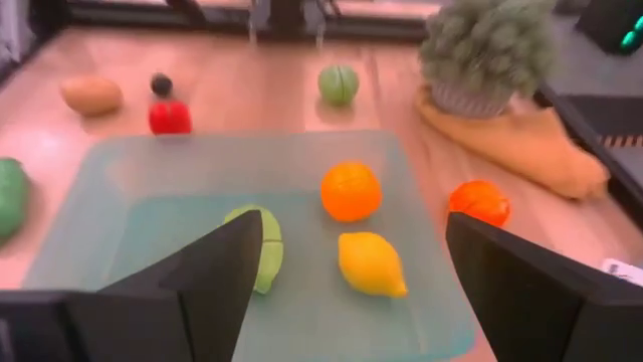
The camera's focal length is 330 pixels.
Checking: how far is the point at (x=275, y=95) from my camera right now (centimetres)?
That's 43 centimetres.
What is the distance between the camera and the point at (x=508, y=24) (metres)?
Its depth is about 0.31 metres.
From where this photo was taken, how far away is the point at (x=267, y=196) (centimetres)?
Somewhere near 32 centimetres.
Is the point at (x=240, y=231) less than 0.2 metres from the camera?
yep
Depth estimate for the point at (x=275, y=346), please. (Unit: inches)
Depth: 9 inches.
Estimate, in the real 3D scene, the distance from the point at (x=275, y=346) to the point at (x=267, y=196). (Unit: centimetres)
My estimate is 14 centimetres.
